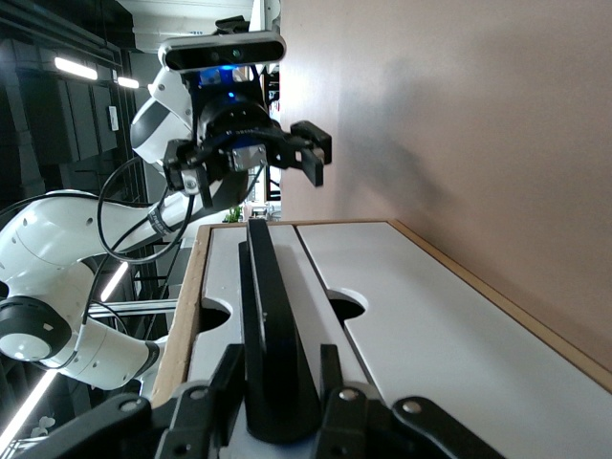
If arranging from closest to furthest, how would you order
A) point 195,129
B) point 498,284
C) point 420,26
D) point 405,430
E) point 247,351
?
point 405,430 → point 247,351 → point 498,284 → point 420,26 → point 195,129

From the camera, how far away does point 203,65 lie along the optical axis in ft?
1.096

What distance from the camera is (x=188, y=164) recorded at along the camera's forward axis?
1.213ft

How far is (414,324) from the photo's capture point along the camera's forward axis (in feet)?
0.656

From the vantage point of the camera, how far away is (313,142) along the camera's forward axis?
360mm

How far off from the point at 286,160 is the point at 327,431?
12.10 inches

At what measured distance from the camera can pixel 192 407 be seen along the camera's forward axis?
0.110 metres

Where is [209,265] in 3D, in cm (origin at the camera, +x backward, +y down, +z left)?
(-26.3, 2.4, 7.0)

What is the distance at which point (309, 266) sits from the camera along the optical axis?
10.67 inches

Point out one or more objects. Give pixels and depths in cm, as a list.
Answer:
- black bar [273, 316]: 15.3 cm

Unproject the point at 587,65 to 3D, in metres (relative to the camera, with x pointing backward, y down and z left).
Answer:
(-0.179, -0.081, -0.136)

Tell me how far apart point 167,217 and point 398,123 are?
326 millimetres

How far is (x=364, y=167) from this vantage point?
49.8 centimetres

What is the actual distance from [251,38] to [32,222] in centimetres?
39.1

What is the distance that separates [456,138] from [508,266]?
0.109 metres

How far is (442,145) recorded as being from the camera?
1.017 ft

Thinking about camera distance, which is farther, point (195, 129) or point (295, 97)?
point (295, 97)

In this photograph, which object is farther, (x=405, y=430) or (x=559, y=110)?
(x=559, y=110)
